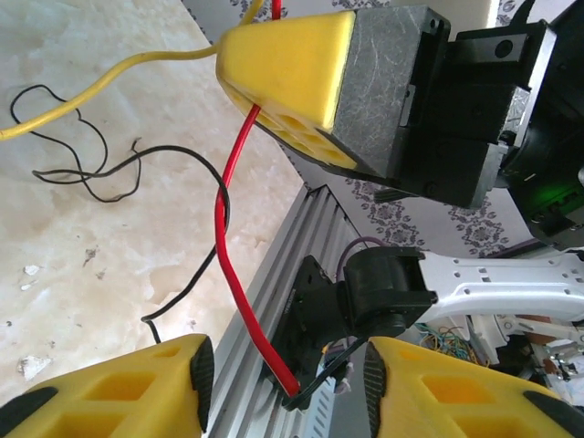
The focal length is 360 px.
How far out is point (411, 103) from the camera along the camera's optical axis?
0.134 meters

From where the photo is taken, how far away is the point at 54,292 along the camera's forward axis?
225 millimetres

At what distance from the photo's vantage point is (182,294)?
29.9 cm

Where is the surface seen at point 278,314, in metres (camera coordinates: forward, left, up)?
(0.403, 0.008, -0.104)

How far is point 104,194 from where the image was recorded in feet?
0.933

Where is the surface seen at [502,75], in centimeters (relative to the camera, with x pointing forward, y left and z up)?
(12.6, -7.7, 5.2)

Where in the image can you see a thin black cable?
[182, 151]

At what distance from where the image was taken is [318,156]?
0.144m

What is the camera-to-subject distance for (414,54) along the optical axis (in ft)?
0.395

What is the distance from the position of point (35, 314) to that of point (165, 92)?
0.275 metres

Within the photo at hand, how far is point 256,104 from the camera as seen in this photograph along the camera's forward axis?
0.120m

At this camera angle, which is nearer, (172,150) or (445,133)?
(445,133)

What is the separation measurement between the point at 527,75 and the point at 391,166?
0.175 ft

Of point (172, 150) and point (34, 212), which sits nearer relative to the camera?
point (34, 212)

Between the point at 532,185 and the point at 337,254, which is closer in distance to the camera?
the point at 532,185

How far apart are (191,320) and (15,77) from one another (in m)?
0.229

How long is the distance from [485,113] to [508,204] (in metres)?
0.533

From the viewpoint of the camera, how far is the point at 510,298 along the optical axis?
0.354 m
